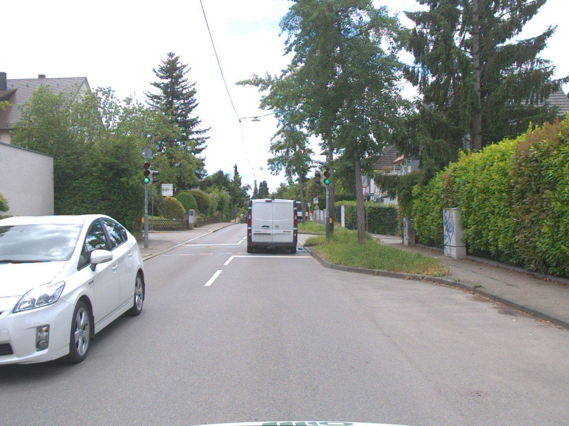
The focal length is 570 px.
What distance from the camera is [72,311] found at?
19.6ft

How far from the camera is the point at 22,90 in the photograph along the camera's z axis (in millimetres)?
49323

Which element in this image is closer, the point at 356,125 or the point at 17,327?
the point at 17,327

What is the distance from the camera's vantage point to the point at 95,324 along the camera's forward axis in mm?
6264

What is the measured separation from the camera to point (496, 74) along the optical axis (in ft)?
71.1

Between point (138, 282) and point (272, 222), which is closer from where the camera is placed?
point (138, 282)

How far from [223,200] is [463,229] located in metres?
58.3

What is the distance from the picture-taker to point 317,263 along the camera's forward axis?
1657 centimetres

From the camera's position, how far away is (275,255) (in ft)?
65.2

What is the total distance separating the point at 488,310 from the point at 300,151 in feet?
113

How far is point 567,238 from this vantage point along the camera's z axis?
36.1 feet

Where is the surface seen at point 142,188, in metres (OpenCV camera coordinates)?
(-6.42, -1.05, 25.86)

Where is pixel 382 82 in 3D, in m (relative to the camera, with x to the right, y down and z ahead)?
(3.01, -3.83, 17.59)

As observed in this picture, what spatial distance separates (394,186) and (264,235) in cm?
693

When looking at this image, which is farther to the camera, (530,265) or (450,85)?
(450,85)

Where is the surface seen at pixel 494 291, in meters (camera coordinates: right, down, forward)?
(3.79, 1.35, 10.40)

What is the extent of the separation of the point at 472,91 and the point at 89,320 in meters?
18.1

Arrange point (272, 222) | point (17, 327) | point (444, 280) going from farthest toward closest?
1. point (272, 222)
2. point (444, 280)
3. point (17, 327)

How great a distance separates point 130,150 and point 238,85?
573 centimetres

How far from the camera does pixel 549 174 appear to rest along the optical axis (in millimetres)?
11539

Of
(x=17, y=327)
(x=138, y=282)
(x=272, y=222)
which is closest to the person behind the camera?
(x=17, y=327)

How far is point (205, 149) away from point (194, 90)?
6954mm

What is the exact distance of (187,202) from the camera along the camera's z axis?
169 ft
